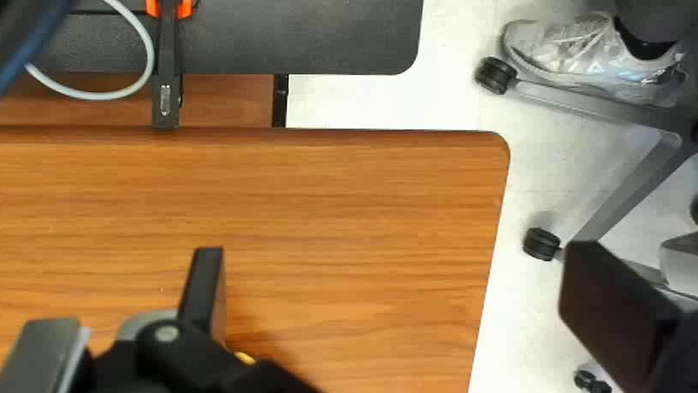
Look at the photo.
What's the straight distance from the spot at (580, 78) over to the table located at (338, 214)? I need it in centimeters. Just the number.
91.3
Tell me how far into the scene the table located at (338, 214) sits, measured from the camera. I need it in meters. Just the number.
0.430
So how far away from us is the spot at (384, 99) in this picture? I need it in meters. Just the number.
1.224
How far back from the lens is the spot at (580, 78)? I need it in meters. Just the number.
1.201
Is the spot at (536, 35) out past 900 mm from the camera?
yes
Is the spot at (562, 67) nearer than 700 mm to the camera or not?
no
